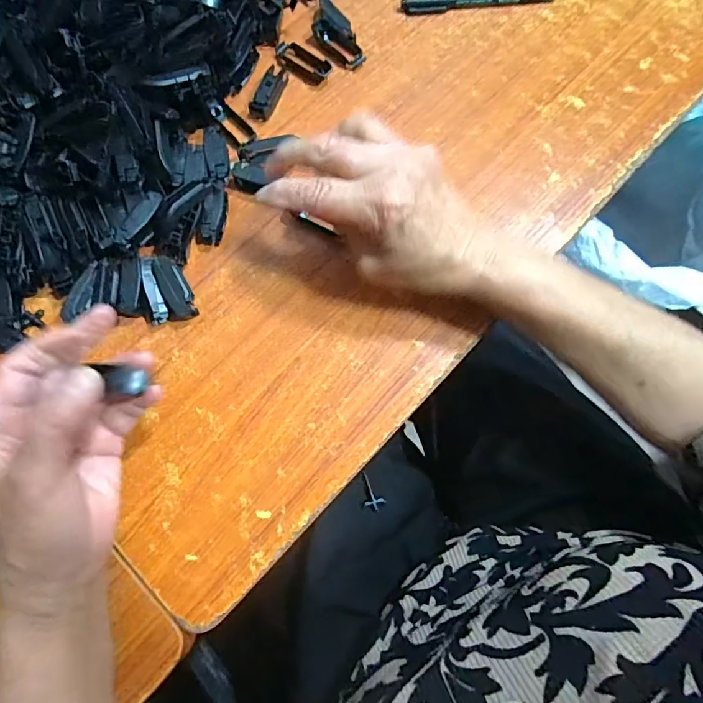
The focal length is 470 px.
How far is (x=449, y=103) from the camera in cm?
39.8

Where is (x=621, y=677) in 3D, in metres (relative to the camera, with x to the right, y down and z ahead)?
(0.110, 0.133, 0.205)

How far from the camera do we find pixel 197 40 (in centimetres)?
35.6

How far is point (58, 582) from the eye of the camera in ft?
0.799

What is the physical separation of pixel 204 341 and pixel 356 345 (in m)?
0.111

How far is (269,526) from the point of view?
0.312 metres

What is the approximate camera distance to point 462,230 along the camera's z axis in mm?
293

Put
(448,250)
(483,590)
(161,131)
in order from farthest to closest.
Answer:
1. (161,131)
2. (483,590)
3. (448,250)

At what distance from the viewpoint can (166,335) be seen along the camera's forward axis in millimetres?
343

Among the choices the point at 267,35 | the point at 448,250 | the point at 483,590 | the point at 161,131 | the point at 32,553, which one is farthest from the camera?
the point at 267,35

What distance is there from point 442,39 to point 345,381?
1.048ft

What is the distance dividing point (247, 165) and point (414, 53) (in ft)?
0.609

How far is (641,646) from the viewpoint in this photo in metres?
0.212

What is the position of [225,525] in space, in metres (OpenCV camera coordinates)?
(-0.083, 0.114, 0.311)

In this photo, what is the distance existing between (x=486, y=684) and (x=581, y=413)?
0.756ft

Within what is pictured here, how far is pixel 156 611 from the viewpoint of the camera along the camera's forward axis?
0.300m

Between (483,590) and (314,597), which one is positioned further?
(314,597)

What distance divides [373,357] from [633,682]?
21.4 cm

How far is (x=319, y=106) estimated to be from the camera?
1.307 ft

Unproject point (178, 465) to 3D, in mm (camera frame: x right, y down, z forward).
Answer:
(-118, 77, 319)

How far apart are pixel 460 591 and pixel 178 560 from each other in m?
0.188

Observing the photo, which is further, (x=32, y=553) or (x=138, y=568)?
(x=138, y=568)

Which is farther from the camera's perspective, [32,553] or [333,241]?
[333,241]
